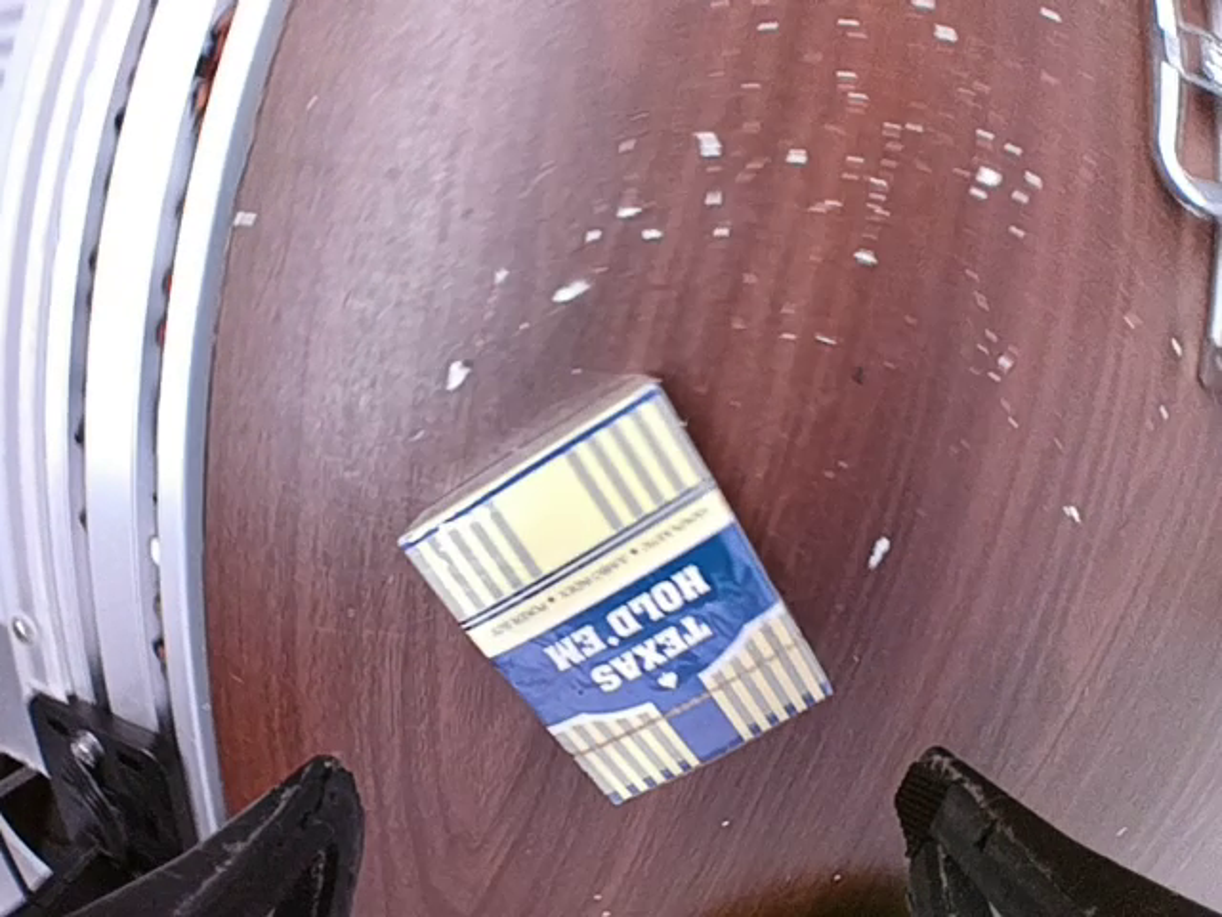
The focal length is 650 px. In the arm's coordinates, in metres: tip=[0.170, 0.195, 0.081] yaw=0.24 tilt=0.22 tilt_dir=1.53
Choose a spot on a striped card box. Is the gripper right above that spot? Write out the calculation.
Striped card box: pixel (596, 564)
Spot straight below the gripper: (615, 651)
Error right in the image ≈ -0.003 m
Error up in the image ≈ 0.021 m
Image right, in the arm's axes = (cos(yaw), sin(yaw)) = (cos(0.24), sin(0.24)) = (0.971, 0.238)
Image up, in the arm's axes = (-sin(yaw), cos(yaw)) = (-0.238, 0.971)
Move = error right × image right + error up × image up = -0.003 × (0.971, 0.238) + 0.021 × (-0.238, 0.971) = (-0.008, 0.020) m
Target = tip + move = (0.170, 0.195) + (-0.008, 0.020) = (0.162, 0.215) m
Length of the move = √((-0.008)² + 0.020²) = 0.022 m
Lined up (within 0.02 m)? 0.022 ≥ 0.02, so no
